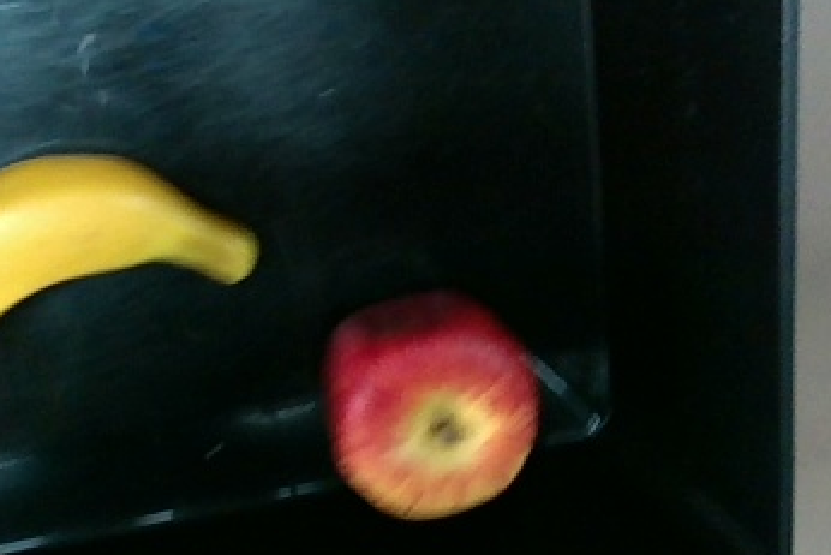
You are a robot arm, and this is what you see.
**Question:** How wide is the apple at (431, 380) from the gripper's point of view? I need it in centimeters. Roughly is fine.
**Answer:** about 7 centimeters

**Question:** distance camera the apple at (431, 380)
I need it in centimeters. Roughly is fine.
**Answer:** about 28 centimeters

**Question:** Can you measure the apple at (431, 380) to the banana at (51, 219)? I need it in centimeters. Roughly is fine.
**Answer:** about 12 centimeters

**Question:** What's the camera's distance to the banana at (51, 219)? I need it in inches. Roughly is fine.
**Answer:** about 11 inches

